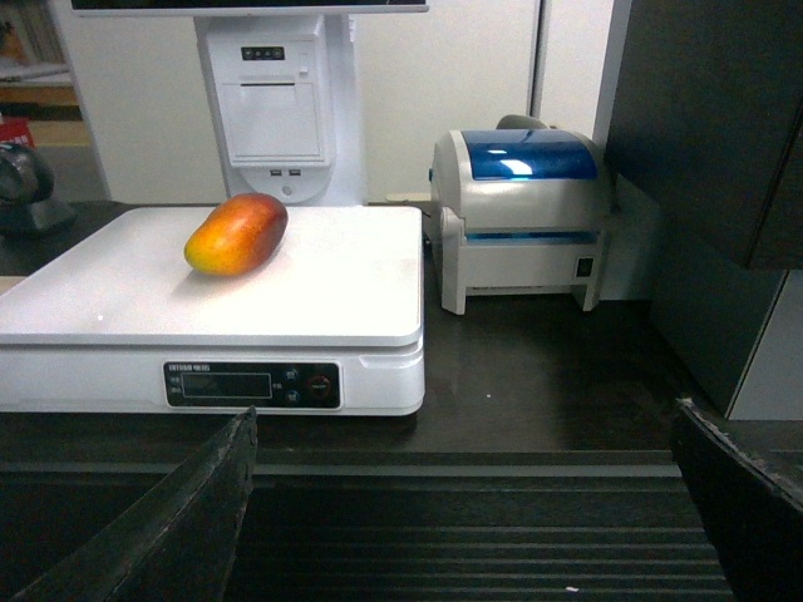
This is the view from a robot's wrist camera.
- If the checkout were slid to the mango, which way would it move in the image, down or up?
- up
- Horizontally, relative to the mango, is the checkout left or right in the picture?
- right
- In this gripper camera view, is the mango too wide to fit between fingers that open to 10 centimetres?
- no
